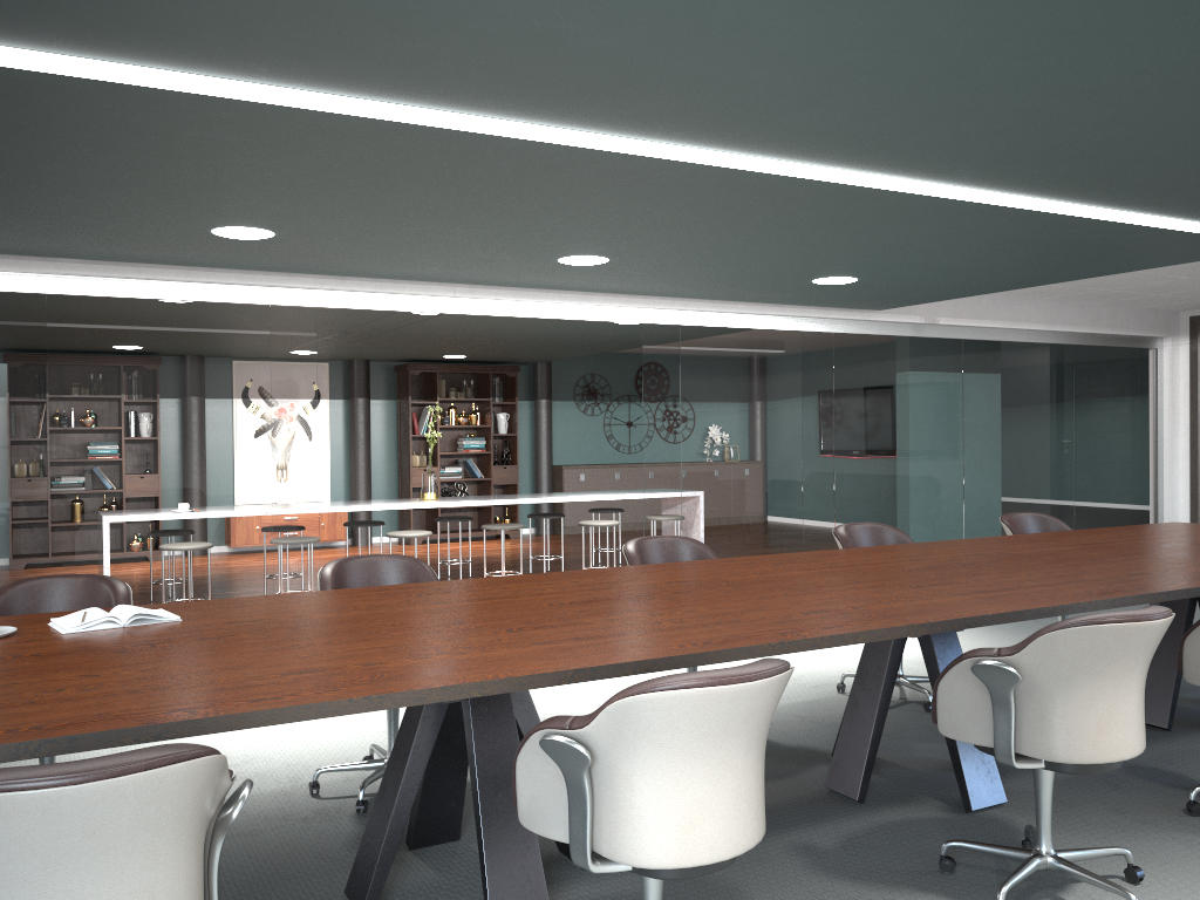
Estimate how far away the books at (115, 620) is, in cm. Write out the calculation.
Edge pixels: (49, 625), (171, 612)
Actual size ≈ 31.9 cm
Size in pixels = sqrt((171 - 49)^2 + (625 - 612)^2) = 123 px
Focal length ≈ 1040 px
Distance from the camera = focal length * actual size / size in pixels = 1040 * 31.9 / 123 = 269.7 cm
